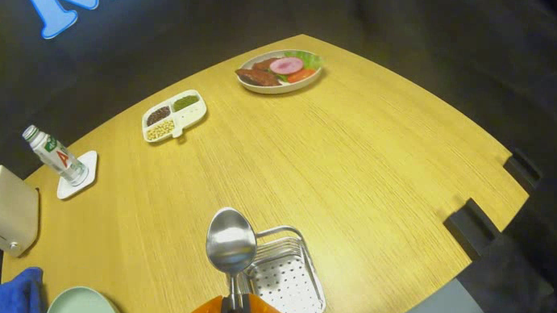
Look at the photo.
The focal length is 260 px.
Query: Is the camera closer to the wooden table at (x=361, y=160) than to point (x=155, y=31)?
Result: Yes.
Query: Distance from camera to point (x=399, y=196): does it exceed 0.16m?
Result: Yes.
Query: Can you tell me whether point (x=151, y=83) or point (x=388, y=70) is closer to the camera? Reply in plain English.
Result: Of point (x=388, y=70) and point (x=151, y=83), the one nearer the lens is point (x=388, y=70).
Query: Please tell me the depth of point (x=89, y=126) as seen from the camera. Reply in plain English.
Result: From where the picture was taken, point (x=89, y=126) is about 0.681m away.
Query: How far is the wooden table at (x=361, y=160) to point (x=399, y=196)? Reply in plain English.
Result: The segment joining the wooden table at (x=361, y=160) and point (x=399, y=196) has a length of 0.089m.
